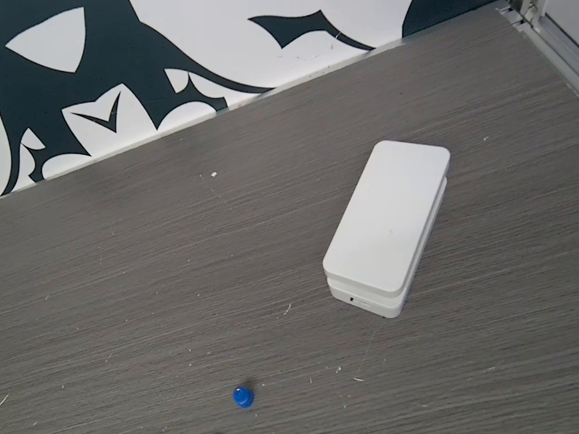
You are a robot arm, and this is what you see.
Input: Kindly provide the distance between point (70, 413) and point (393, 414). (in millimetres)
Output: Roughly 325 millimetres.
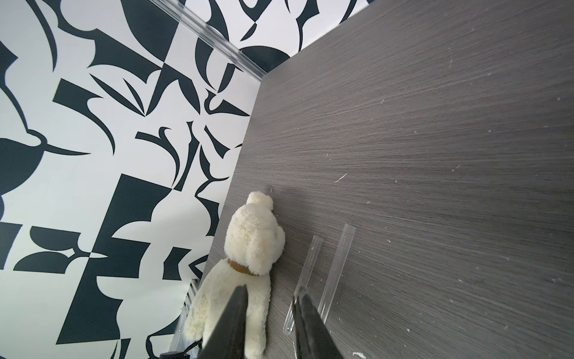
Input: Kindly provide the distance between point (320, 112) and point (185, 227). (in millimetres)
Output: Roughly 528 millimetres.
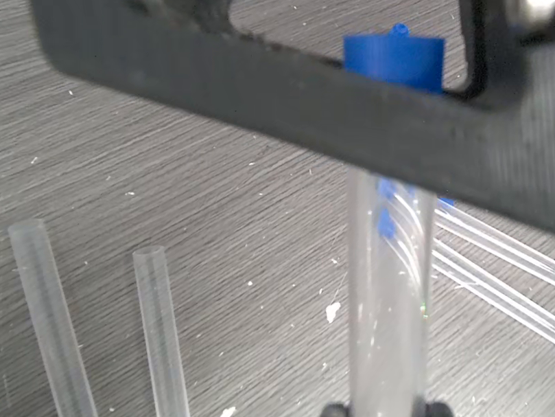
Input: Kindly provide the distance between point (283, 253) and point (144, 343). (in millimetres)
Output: Roughly 84 millimetres.
